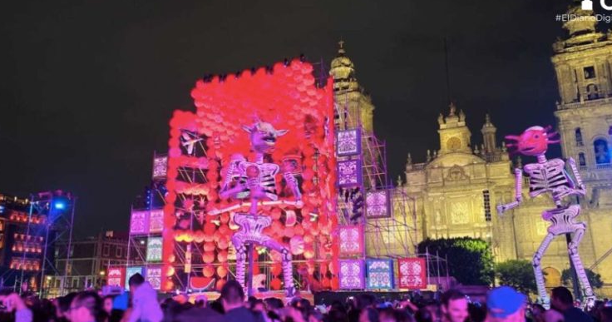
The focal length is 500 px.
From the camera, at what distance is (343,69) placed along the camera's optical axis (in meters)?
56.3

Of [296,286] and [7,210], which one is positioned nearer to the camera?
[296,286]

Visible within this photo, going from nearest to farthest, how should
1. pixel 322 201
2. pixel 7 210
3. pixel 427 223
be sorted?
1. pixel 322 201
2. pixel 427 223
3. pixel 7 210

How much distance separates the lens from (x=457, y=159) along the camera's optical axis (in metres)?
53.8

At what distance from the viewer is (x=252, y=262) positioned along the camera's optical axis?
2289cm

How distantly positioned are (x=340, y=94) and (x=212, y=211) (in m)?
29.8

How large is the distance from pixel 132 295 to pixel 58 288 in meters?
47.1

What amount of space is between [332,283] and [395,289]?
3.22m

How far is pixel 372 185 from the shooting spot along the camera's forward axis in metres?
36.4

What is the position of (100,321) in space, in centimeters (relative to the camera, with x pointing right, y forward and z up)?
(-226, 539, -176)

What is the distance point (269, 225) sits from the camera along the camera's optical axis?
2484cm

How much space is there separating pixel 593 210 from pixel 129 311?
52.4 m

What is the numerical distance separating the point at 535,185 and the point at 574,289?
6157 millimetres

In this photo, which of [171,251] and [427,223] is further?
[427,223]

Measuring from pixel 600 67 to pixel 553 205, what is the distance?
50.0 feet

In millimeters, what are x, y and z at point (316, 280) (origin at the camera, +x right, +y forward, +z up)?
(602, 29859, -7157)

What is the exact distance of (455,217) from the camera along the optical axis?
51.9 m

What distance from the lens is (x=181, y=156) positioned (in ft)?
104

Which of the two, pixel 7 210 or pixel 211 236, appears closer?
pixel 211 236

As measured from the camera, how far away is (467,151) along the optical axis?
53748 mm

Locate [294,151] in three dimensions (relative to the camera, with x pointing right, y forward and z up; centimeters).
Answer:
(-77, 3319, 60)

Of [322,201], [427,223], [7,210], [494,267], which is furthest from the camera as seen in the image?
[7,210]

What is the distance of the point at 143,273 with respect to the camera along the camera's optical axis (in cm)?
2966
